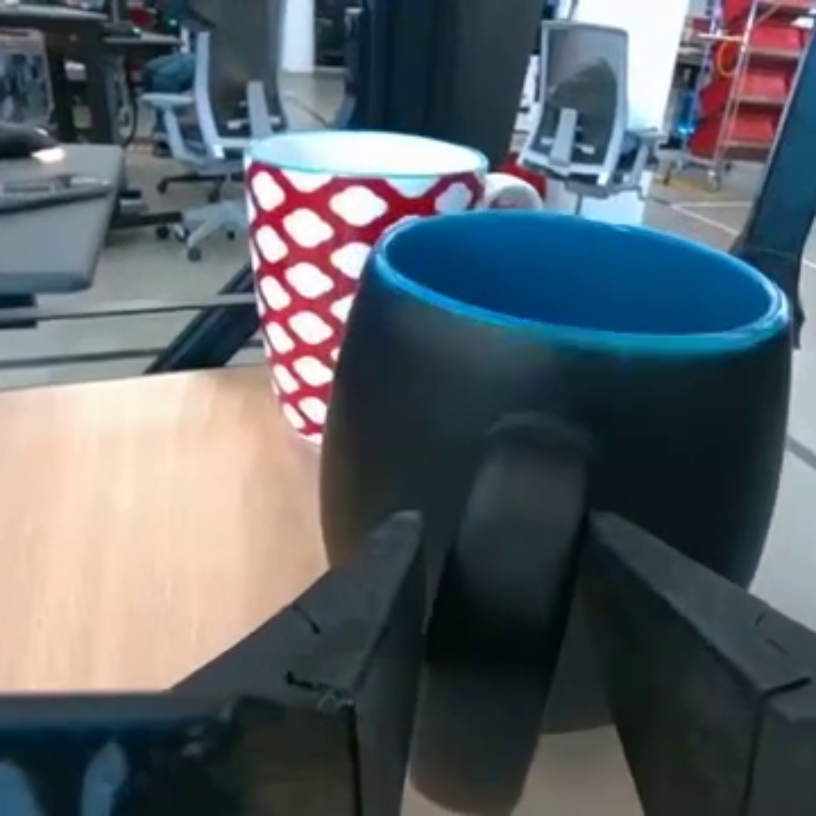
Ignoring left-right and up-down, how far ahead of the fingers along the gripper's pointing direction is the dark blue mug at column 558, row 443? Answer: 8 mm.
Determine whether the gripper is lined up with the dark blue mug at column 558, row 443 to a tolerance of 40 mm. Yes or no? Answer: Yes.
